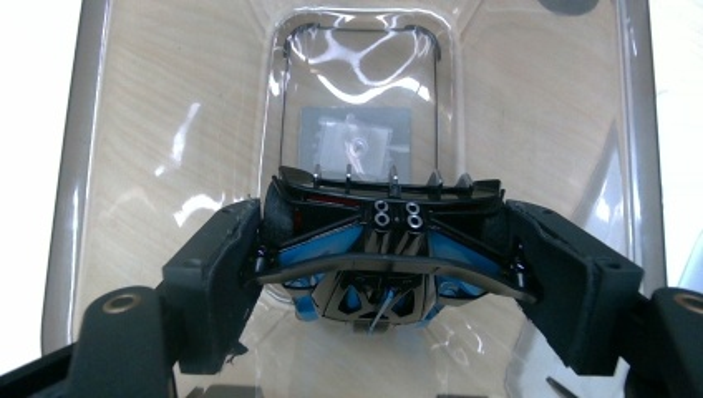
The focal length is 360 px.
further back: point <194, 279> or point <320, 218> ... point <320, 218>
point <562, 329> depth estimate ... 74 millimetres
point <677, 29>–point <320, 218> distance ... 291 millimetres
